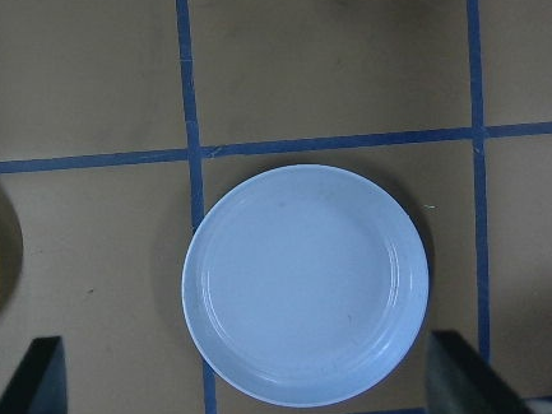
[INFO] camera-to-blue plate seen at (306, 283) distance: 50cm
[INFO] the blue plate seen at (306, 283) physical width: 20cm
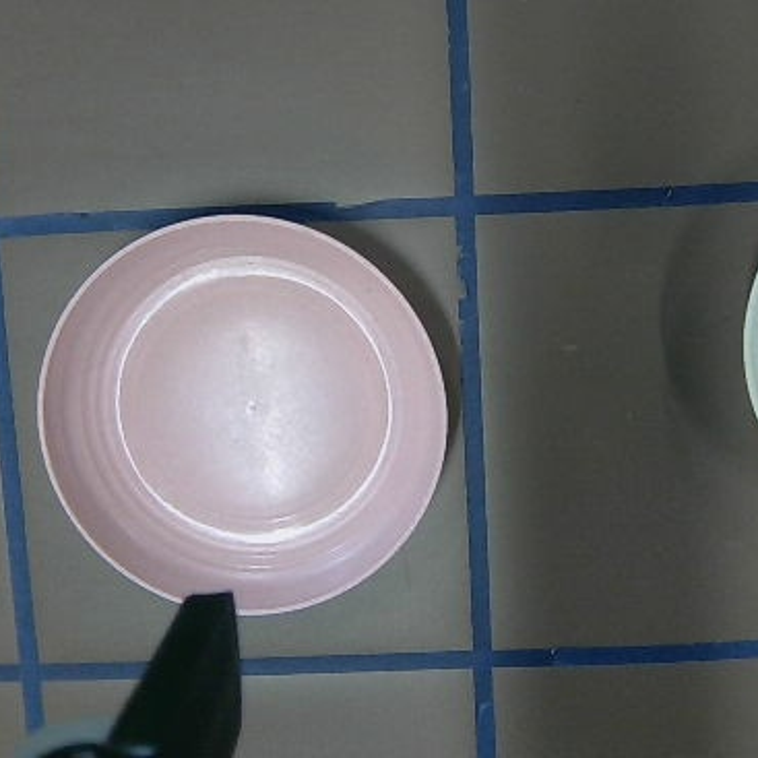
[INFO] camera-to-pink plate seen at (242, 412) distance: 50cm
[INFO] the pink plate seen at (242, 412) physical width: 20cm
